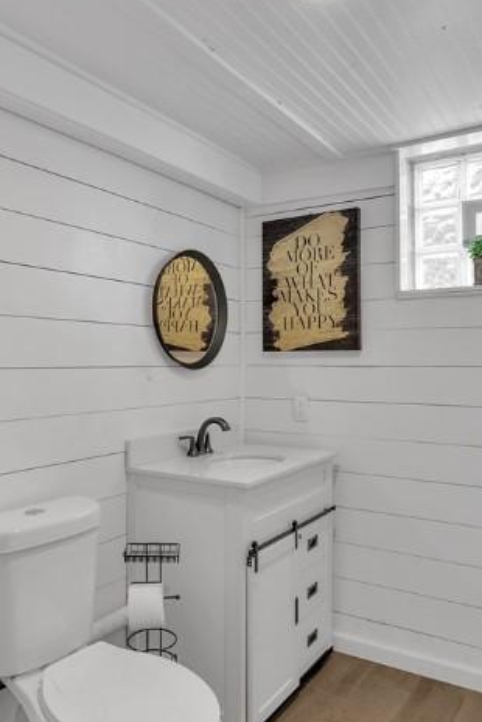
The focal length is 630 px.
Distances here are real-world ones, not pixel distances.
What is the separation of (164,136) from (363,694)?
224 cm

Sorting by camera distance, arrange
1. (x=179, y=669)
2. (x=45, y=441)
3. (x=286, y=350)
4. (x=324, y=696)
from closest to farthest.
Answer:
1. (x=179, y=669)
2. (x=45, y=441)
3. (x=324, y=696)
4. (x=286, y=350)

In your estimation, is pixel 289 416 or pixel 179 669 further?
pixel 289 416

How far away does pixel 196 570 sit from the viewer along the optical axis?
7.09 feet

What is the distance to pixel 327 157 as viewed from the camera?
9.09ft

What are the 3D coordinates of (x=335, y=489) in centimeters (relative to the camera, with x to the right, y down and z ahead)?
(41, 56, 279)

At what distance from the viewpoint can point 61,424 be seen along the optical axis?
205 cm

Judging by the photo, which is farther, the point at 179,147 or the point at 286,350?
the point at 286,350

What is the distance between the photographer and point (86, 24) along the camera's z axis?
1.68 m

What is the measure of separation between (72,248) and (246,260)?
1.14 metres

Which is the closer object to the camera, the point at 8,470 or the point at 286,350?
the point at 8,470

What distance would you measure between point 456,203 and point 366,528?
1414 millimetres

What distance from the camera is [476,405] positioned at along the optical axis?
2.51 metres

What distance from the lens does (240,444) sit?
2.99 metres

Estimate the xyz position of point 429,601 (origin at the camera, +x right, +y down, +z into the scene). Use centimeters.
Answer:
(76, 97, 259)

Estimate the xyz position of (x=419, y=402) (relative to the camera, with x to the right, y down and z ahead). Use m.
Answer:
(0.73, 0.17, 2.63)

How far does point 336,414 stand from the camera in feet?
9.22

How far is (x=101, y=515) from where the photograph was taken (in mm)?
2210

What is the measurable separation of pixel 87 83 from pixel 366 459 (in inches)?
71.7

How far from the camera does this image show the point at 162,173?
8.19 ft

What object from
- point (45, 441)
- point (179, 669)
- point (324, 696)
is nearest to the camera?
point (179, 669)

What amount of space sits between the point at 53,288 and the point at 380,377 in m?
1.42

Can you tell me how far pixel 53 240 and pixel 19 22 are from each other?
63cm
